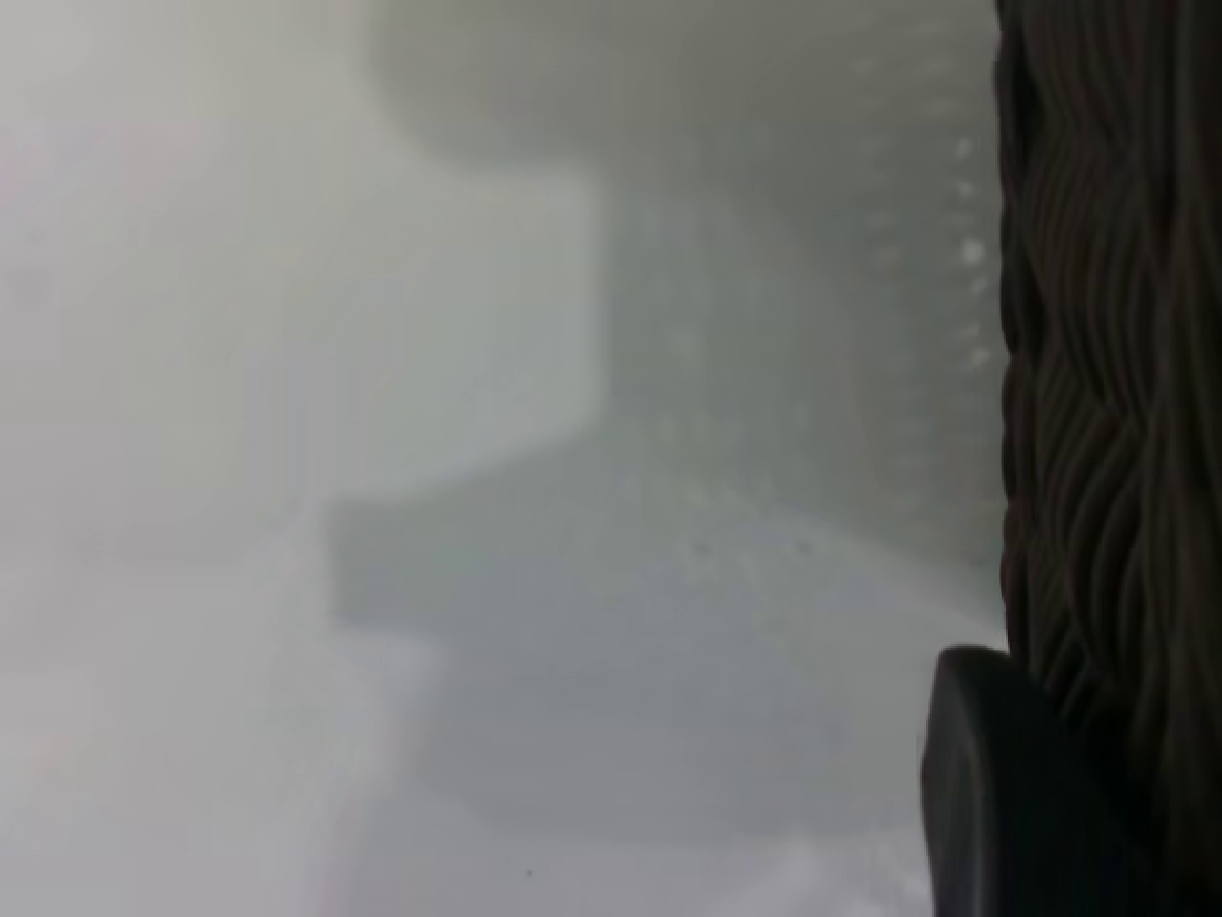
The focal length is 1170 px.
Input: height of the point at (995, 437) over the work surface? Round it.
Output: The point at (995, 437) is 0 centimeters above the work surface.
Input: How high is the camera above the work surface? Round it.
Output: The camera is 19 centimeters above the work surface.
